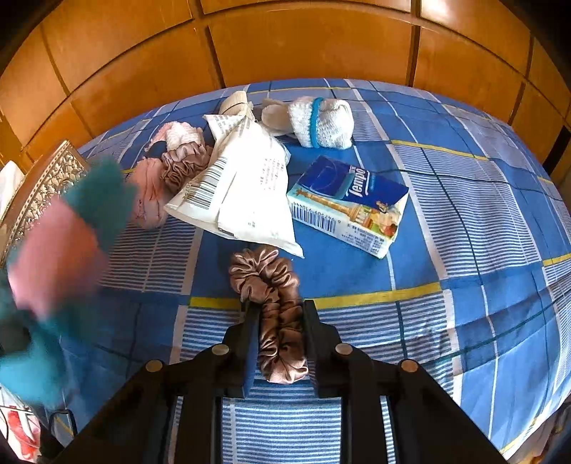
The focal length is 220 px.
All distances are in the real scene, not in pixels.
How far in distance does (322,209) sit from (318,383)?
0.095 meters

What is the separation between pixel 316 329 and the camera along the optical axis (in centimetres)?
9.2

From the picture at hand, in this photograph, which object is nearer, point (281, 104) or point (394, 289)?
point (394, 289)

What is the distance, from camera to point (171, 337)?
4.63 inches

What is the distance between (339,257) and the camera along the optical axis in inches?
5.33

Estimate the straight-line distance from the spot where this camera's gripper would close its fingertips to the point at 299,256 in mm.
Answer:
34

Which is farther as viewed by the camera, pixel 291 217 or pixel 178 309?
pixel 291 217

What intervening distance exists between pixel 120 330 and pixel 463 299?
0.241 meters

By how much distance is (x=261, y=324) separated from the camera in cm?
10.3

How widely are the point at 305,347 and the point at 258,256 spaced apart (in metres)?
0.056

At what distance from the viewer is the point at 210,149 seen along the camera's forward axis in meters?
0.154

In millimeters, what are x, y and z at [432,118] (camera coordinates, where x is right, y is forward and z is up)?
(216, 216, 187)

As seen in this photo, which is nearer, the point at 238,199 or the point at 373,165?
the point at 238,199

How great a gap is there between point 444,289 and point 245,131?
0.166 m

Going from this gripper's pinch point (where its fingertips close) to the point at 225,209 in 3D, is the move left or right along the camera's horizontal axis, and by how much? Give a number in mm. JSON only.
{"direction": "left", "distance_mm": 31}

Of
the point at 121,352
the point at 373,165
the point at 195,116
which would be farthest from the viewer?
the point at 195,116

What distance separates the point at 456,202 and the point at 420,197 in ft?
0.137

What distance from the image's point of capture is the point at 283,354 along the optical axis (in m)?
0.096

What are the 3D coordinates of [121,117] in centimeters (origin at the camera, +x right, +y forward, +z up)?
(-37.2, 33.8, 30.7)

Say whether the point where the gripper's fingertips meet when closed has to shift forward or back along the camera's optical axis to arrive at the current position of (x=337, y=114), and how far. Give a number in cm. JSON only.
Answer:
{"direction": "forward", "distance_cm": 2.2}

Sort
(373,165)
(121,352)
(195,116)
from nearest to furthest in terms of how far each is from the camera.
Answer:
(121,352), (373,165), (195,116)

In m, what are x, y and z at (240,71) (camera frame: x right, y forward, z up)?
(-0.075, 0.305, 0.330)

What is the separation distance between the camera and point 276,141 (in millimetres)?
143

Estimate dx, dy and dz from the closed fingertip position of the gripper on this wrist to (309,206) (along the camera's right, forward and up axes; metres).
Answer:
(0.016, 0.003, 0.063)

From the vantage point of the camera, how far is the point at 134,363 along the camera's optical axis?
108 mm

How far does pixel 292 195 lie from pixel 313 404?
0.123 meters

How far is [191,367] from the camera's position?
66 mm
